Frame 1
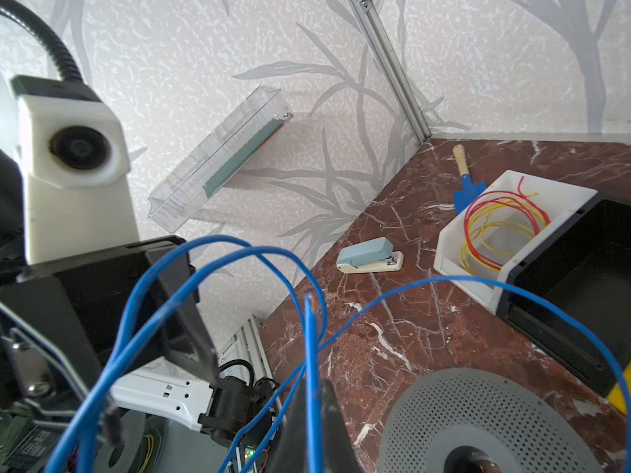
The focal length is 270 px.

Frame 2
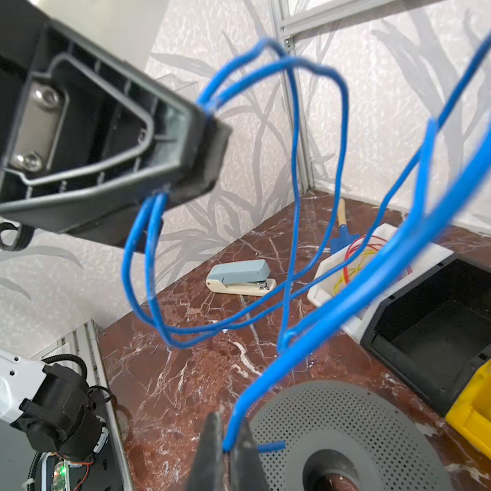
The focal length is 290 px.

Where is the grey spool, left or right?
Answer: right
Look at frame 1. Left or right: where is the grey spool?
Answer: right
